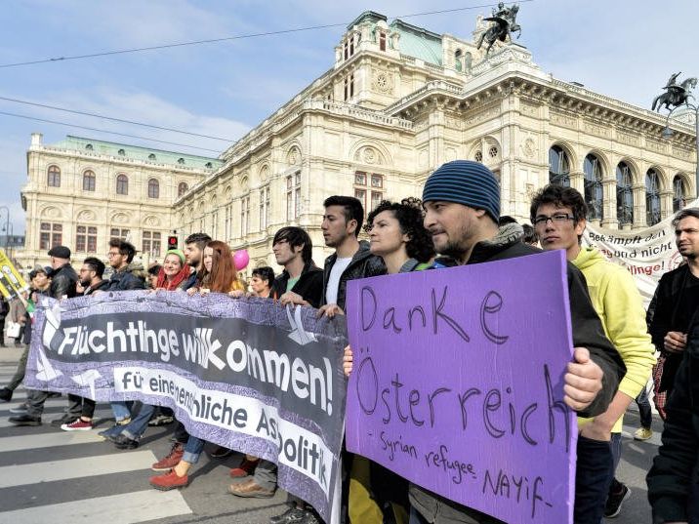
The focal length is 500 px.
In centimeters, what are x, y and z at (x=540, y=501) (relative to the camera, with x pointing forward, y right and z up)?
(145, 55, -69)

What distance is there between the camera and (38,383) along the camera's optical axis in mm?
5883

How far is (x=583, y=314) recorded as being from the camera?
1590 millimetres

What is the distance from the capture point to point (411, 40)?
131 ft

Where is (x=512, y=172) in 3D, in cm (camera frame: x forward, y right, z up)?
(2655, 862, 476)

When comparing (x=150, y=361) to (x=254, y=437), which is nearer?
(x=254, y=437)

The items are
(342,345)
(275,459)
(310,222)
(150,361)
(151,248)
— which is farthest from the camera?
(151,248)

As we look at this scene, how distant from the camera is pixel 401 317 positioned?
2066mm

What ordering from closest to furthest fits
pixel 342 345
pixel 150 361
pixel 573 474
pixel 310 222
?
pixel 573 474, pixel 342 345, pixel 150 361, pixel 310 222

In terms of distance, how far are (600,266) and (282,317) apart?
76.0 inches

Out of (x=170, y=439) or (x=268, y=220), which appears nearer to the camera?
(x=170, y=439)

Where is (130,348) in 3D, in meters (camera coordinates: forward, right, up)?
(5.06, -2.21, -0.88)

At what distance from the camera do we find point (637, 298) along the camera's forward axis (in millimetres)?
2447

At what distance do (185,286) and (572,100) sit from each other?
2956cm

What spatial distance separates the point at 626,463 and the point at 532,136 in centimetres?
2576

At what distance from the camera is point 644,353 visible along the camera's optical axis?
232 cm

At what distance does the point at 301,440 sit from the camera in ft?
9.87

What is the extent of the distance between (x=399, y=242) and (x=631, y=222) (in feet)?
119

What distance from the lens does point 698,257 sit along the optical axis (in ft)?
11.3

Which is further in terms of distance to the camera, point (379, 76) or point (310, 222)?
point (379, 76)

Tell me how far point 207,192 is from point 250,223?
13875 mm

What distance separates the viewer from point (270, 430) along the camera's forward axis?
343 centimetres

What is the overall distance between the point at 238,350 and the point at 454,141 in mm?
28422
